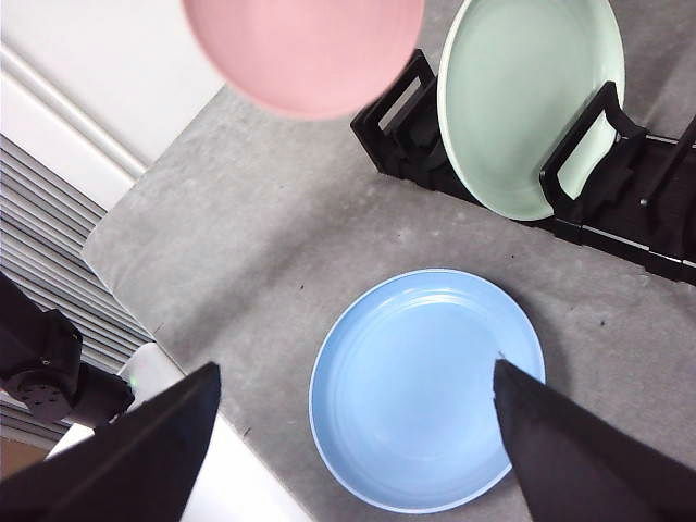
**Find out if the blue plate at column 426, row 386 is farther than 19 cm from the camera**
yes

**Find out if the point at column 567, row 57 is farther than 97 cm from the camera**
no

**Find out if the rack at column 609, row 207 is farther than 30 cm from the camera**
yes

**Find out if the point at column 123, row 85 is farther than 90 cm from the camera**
yes

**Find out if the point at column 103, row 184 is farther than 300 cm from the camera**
no

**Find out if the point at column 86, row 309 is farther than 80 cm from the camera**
yes

